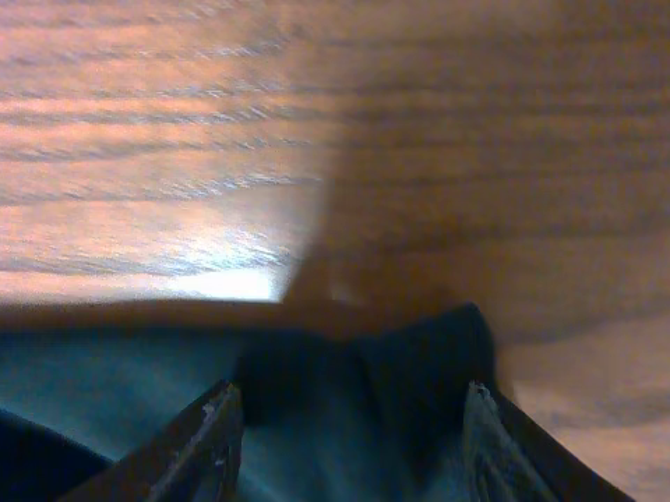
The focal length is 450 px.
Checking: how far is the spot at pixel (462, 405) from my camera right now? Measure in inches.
4.2 in.
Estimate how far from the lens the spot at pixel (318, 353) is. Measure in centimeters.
10.7 cm.
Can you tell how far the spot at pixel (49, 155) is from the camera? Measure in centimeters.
10.9 cm.
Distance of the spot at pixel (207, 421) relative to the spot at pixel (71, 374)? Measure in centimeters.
6.2 cm.
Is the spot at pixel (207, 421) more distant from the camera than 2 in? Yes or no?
Yes.
